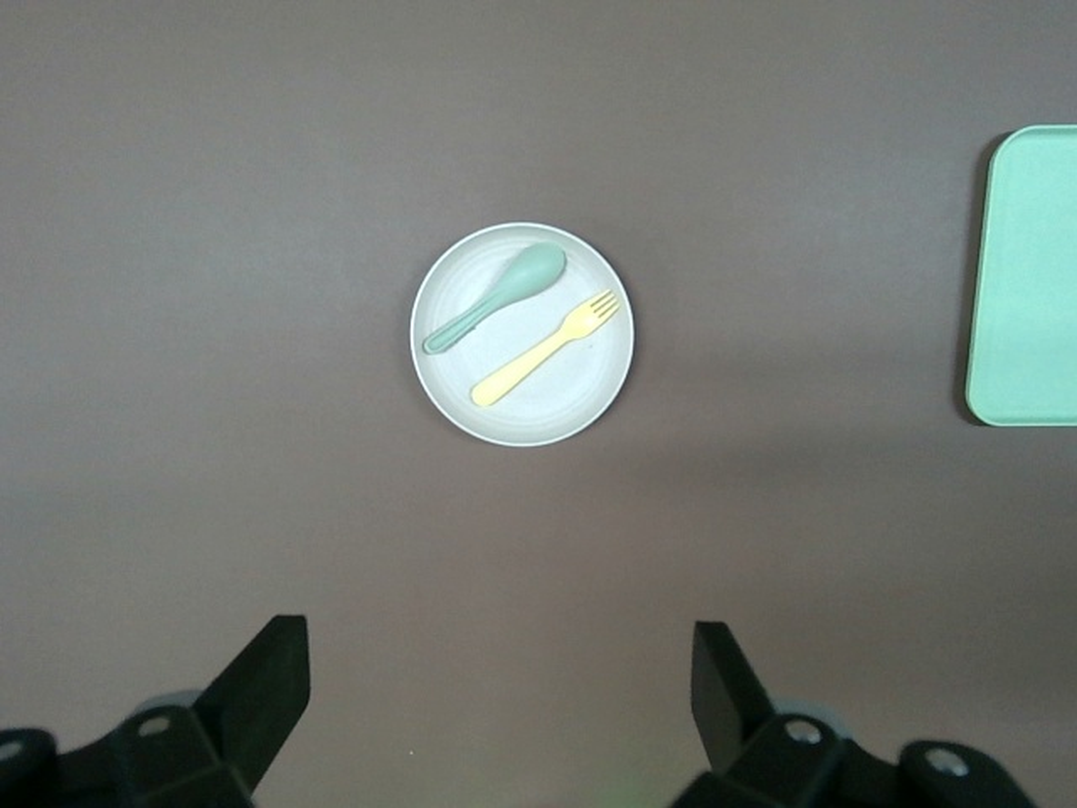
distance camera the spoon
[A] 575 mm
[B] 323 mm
A

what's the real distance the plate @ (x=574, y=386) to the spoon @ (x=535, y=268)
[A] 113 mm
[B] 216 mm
A

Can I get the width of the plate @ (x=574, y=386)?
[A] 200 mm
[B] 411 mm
A

